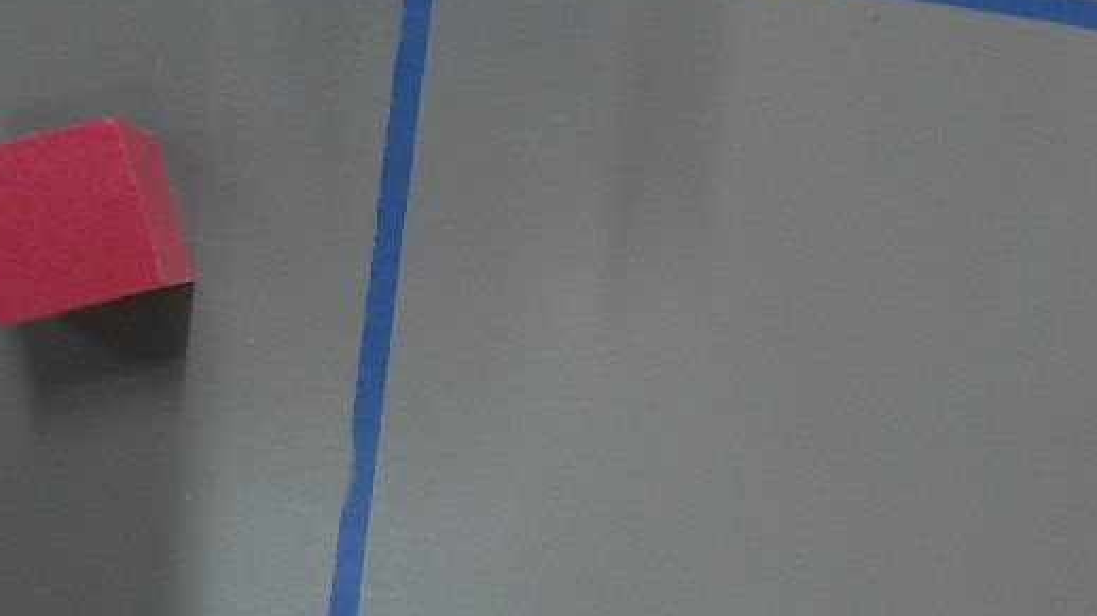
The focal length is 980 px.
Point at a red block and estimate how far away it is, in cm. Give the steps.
Pixel: (66, 210)
Endpoints: (50, 133), (92, 304)
Apparent size = √((92 - 50)² + (304 - 133)²) = 176 px
Physical size ≈ 4.9 cm
Depth = focal length × physical size / apparent size = 980 × 4.9 / 176 = 27.3 cm
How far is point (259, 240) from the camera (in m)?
0.334
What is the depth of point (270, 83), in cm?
33.0
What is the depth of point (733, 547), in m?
0.358
